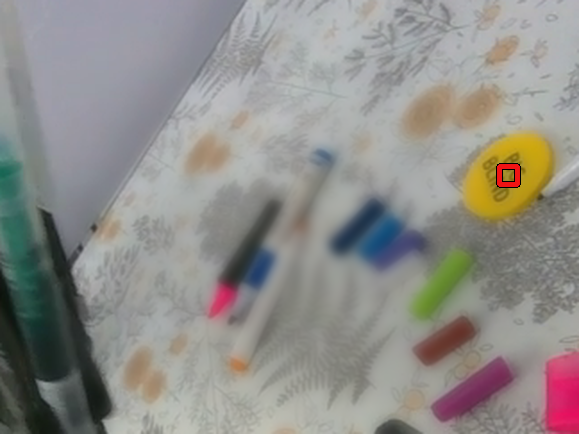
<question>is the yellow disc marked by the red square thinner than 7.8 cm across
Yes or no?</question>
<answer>yes</answer>
